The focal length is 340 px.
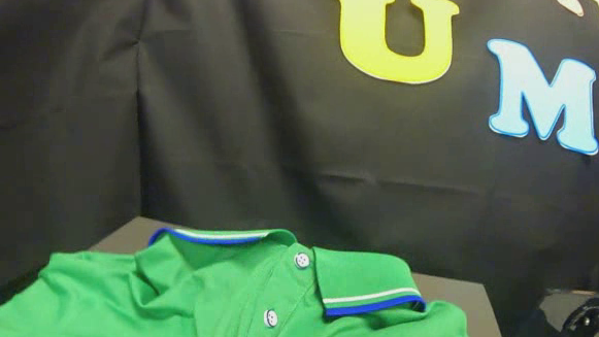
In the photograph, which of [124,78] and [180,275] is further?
[124,78]

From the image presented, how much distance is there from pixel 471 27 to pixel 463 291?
800mm

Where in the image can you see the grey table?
[463, 302]

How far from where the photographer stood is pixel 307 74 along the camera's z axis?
793 millimetres

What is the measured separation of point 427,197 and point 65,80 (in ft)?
2.943

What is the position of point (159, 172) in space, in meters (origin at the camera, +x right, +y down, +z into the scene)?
(-0.347, 0.002, 0.796)

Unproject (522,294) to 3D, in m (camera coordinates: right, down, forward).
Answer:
(0.695, 0.381, 0.794)

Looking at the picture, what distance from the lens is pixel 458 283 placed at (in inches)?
11.24

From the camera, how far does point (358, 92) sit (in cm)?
79.6

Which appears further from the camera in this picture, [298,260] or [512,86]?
[512,86]

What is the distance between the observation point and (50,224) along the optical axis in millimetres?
594

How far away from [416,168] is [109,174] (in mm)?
739

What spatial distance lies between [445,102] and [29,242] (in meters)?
1.043

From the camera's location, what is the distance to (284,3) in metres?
0.753

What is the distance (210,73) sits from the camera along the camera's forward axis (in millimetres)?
768

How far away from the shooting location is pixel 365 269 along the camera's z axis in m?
0.213

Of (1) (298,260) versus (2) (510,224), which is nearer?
(1) (298,260)

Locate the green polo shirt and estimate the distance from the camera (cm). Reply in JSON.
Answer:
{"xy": [206, 333], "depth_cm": 15.5}

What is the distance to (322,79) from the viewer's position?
31.32 inches
